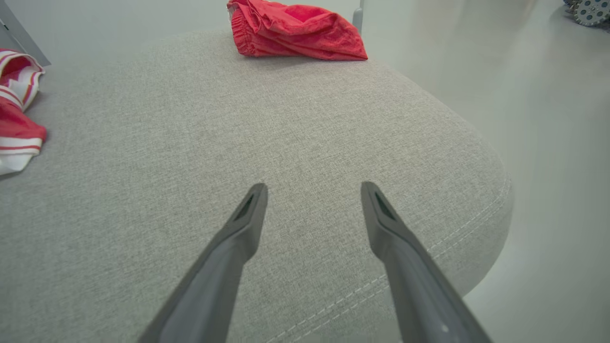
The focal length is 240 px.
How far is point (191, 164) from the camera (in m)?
0.188
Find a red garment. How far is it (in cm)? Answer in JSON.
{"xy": [278, 30], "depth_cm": 24.8}
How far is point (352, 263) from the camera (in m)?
0.155
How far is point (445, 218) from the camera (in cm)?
17.9
